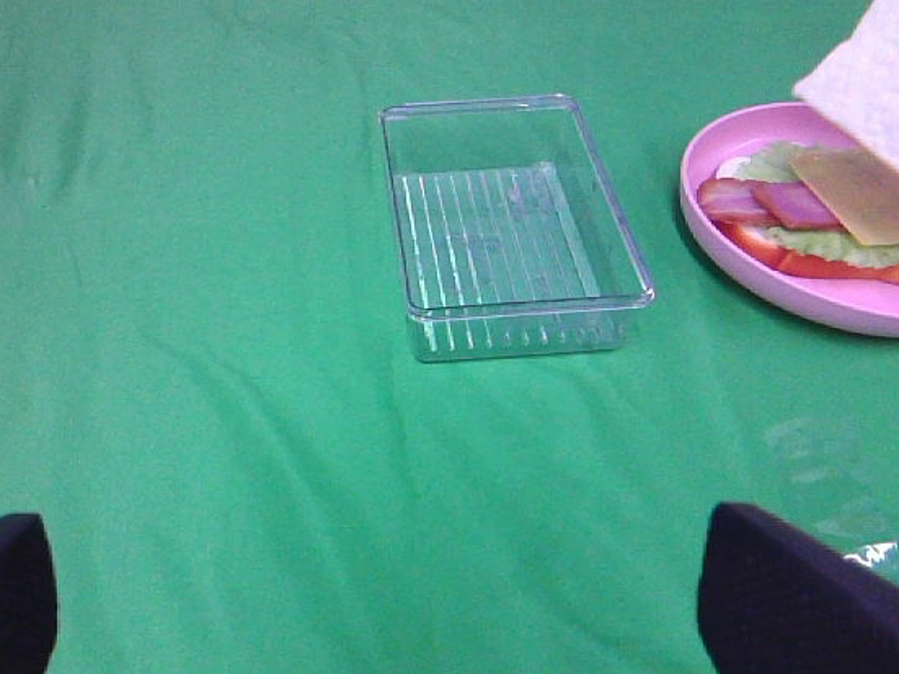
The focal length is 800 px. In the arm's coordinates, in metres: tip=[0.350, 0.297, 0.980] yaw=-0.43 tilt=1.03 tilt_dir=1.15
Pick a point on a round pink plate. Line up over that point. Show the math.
Round pink plate: pixel (854, 305)
Spot straight below the gripper: below the image
Error right in the image: about 0.266 m
Error up in the image: about 0.248 m
Image right, in the arm's axes = (cos(yaw), sin(yaw)) = (cos(-0.43), sin(-0.43)) = (0.909, -0.417)
Image up, in the arm's axes = (-sin(yaw), cos(yaw)) = (0.417, 0.909)
Move = error right * image right + error up * image up = 0.266 * (0.909, -0.417) + 0.248 * (0.417, 0.909) = (0.345, 0.115) m
Target = tip + move = (0.350, 0.297) + (0.345, 0.115) = (0.695, 0.412) m
Distance to move = sqrt(0.345^2 + 0.115^2) = 0.364 m
Lined up before moving (within 0.02 m)? 0.364 >= 0.02, so no
